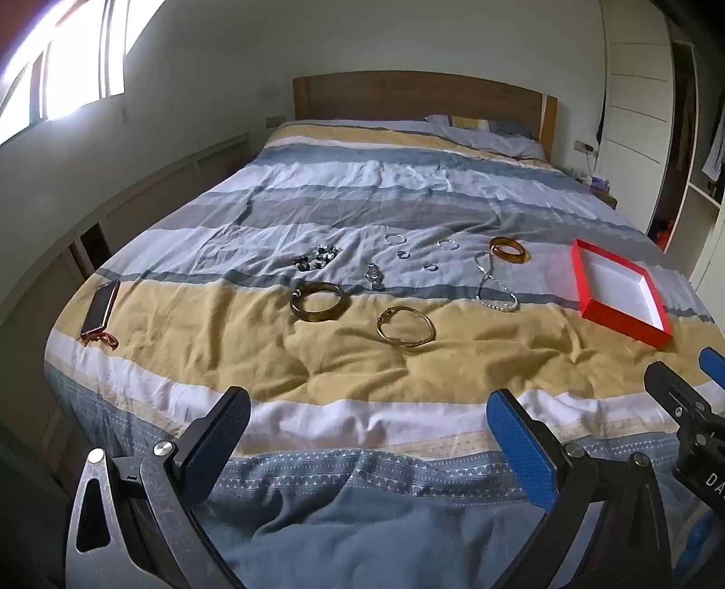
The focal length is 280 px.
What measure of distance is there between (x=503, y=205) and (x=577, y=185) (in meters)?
0.755

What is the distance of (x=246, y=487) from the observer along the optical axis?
187mm

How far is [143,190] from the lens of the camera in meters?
0.975

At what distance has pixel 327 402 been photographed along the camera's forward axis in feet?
0.868

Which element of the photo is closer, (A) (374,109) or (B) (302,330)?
(B) (302,330)

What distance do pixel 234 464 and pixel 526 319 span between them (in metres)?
0.374

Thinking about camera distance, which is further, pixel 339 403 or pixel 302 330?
pixel 302 330

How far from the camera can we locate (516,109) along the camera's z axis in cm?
132.9

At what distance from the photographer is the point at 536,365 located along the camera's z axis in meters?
0.281

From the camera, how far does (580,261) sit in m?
0.389

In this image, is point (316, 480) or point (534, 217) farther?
point (534, 217)

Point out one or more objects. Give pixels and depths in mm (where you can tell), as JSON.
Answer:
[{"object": "pearl necklace", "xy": [498, 306]}, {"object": "amber bangle", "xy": [509, 248]}, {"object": "phone", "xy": [101, 308]}, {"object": "watch", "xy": [374, 276], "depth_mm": 413}, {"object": "wooden headboard", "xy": [422, 97], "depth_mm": 1418}, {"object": "dark olive bangle", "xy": [320, 301]}]

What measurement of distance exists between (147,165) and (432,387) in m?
1.589

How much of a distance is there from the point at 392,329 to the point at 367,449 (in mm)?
149

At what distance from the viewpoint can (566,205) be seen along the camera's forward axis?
28.23 inches

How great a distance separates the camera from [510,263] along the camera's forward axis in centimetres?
44.6

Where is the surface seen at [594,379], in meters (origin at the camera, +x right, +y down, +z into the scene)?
(0.289, 0.091, 0.262)

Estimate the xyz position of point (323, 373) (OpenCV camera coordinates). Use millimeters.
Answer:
(-49, 70, 296)
